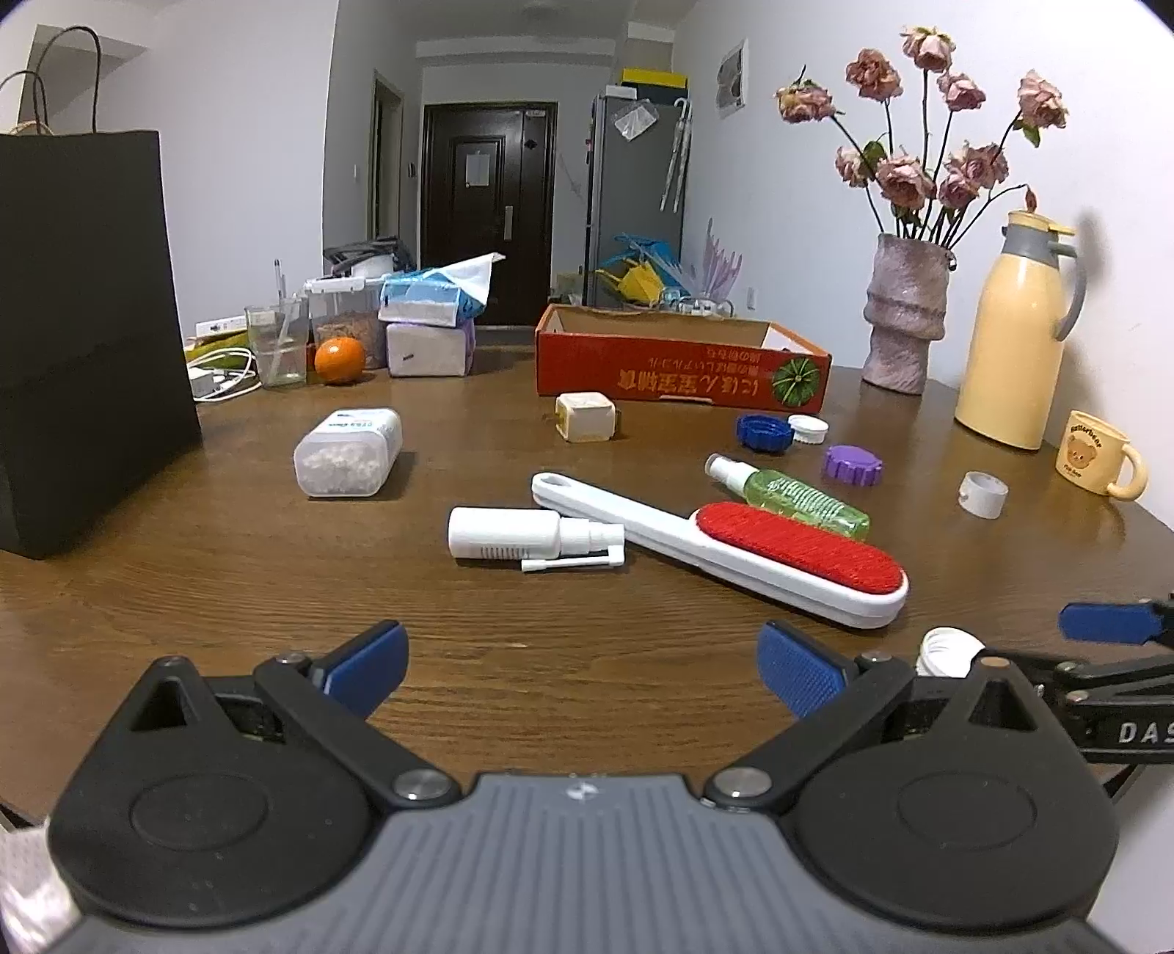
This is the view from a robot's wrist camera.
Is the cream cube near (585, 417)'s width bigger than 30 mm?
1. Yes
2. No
1. Yes
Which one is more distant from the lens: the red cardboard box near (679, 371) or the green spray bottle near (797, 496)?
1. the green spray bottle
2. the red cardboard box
2. the red cardboard box
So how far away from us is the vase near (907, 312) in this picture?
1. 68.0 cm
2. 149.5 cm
1. 68.0 cm
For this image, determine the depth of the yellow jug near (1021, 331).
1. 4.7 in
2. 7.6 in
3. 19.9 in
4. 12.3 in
3. 19.9 in
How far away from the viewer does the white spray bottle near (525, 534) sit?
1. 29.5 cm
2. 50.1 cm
1. 29.5 cm
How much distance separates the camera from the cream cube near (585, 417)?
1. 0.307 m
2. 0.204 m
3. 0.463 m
3. 0.463 m
